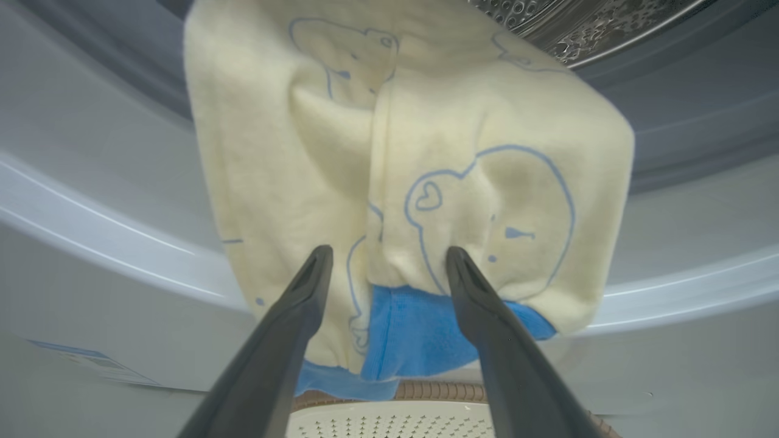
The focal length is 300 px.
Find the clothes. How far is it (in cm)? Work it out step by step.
Pixel: (426, 152)
Endpoints: (210, 200), (625, 200)
Span in the image = 625 − 210 = 415 px
True span ≈ 13.2 cm
Distance = focal length × true span / span in the image = 300 × 13.2 / 415 = 9.5 cm
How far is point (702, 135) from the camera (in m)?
0.088
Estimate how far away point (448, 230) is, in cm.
9.4
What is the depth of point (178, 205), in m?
0.124
